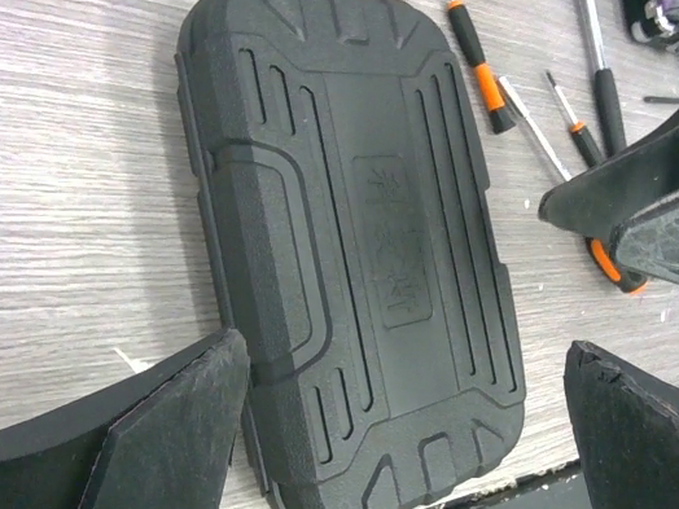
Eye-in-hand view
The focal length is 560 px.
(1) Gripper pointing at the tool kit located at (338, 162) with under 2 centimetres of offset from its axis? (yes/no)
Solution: No.
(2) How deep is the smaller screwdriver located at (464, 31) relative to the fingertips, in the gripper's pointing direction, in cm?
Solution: About 29.7 centimetres.
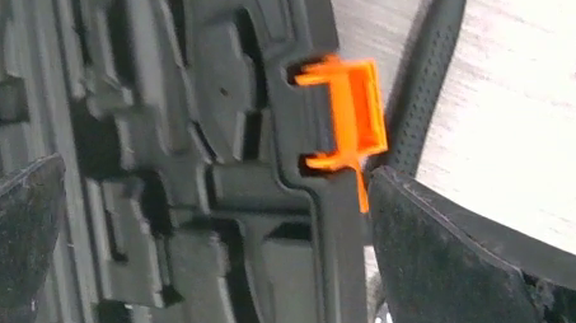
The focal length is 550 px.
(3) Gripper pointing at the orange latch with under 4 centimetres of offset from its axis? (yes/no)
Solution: No.
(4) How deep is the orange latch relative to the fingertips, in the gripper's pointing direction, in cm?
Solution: About 5.9 centimetres.
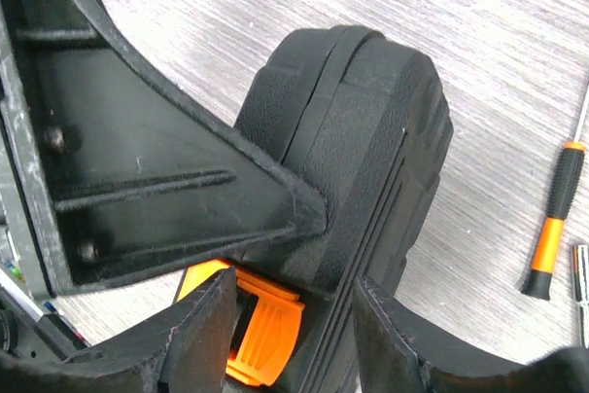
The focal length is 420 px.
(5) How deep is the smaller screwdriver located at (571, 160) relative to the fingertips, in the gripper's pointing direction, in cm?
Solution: About 10.7 centimetres.
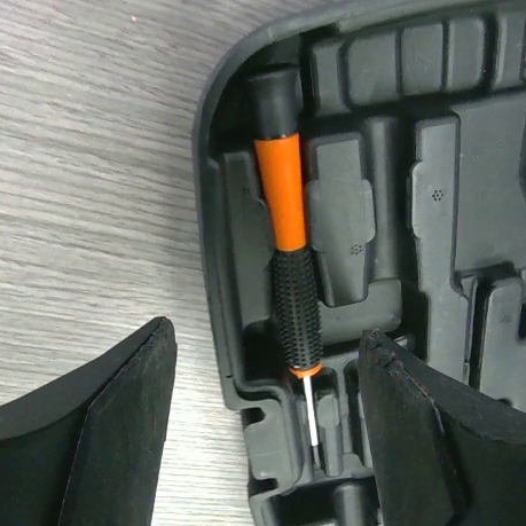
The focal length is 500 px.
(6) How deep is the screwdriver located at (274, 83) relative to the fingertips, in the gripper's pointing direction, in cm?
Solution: About 3.0 centimetres.
